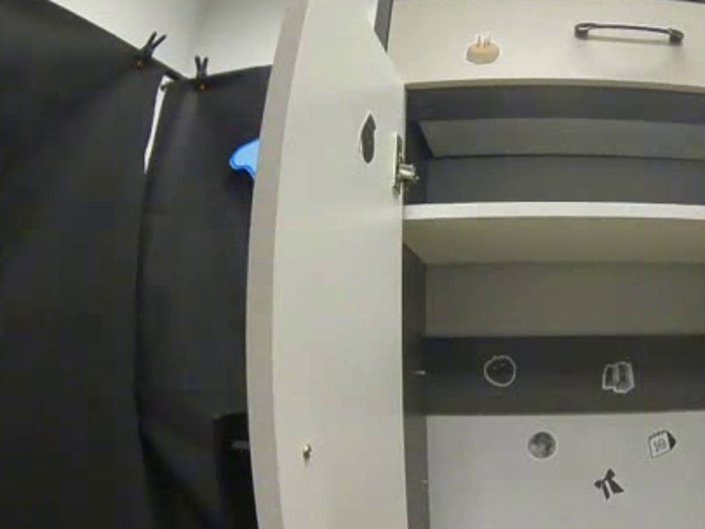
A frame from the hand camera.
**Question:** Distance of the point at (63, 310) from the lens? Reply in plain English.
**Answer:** The camera depth at the point at (63, 310) is 0.883 m.

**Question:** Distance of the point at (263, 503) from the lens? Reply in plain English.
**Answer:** The camera depth at the point at (263, 503) is 0.233 m.

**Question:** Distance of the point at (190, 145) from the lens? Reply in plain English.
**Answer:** The camera depth at the point at (190, 145) is 1.111 m.

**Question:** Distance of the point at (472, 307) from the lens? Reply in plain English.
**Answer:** The camera depth at the point at (472, 307) is 0.718 m.

